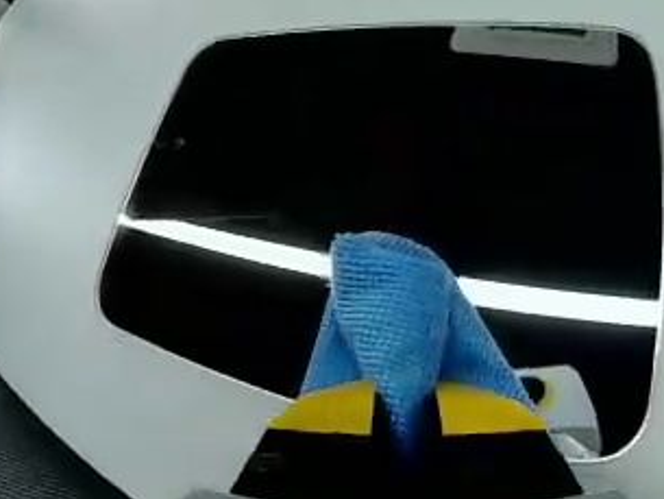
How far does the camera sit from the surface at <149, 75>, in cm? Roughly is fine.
I'd estimate 26cm.
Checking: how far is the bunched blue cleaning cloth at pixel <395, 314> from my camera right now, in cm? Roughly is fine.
Around 10cm.
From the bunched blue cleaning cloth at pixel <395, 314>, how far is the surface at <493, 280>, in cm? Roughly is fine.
Estimated: 5cm.
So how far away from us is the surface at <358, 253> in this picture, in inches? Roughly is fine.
It's roughly 5in from the lens.
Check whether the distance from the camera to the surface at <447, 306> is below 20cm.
yes
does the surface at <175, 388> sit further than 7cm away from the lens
yes
